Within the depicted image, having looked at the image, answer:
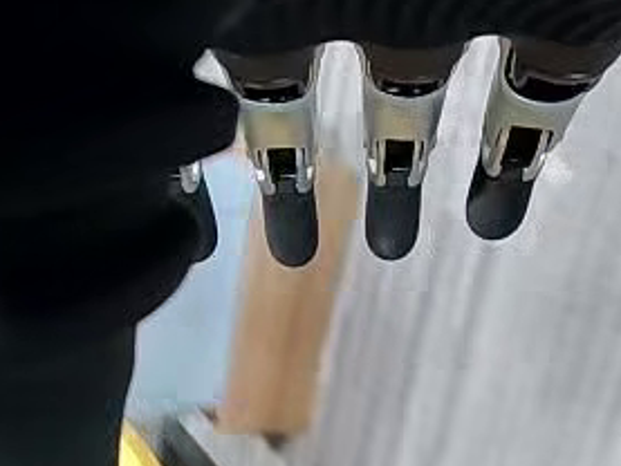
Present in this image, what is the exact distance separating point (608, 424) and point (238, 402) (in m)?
0.521

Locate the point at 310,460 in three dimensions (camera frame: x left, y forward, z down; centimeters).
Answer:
(0.1, 101.0, 33.6)

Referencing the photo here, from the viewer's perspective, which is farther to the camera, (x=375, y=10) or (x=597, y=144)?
(x=597, y=144)

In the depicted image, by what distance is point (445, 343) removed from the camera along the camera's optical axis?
81.2 centimetres

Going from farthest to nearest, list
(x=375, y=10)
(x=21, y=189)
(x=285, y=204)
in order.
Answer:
1. (x=285, y=204)
2. (x=375, y=10)
3. (x=21, y=189)

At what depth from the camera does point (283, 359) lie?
3.247 ft

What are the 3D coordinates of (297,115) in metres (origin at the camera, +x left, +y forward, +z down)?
(0.002, 0.152, -0.023)

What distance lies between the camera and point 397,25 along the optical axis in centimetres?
8.8

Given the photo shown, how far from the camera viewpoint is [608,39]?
10.1cm

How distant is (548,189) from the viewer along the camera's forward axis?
710 mm

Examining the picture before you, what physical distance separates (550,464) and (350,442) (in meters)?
0.326

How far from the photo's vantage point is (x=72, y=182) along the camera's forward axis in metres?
0.057

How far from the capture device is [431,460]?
81.8cm

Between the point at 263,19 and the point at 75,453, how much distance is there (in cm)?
5.2

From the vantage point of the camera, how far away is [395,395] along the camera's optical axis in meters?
0.874

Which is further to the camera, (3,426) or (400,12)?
(400,12)

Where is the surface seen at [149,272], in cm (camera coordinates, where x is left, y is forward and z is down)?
(1.4, 6.4, 0.4)

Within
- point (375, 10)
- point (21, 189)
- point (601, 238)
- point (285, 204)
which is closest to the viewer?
point (21, 189)

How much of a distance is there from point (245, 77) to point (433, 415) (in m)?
0.741

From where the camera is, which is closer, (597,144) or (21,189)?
(21,189)

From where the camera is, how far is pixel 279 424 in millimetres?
1010

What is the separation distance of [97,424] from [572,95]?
0.102 metres

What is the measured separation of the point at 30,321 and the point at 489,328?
74.1 cm
